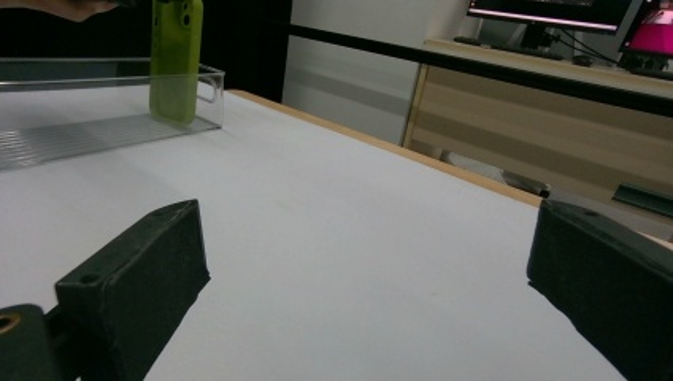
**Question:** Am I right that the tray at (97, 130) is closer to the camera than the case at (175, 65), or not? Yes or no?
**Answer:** yes

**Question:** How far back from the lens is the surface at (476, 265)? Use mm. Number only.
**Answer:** 275

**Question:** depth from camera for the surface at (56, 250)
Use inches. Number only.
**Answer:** 9

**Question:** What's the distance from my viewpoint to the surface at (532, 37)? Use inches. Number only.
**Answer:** 63

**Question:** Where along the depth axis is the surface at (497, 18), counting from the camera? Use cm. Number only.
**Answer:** 157

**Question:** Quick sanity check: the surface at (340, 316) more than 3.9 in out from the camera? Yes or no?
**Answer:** yes

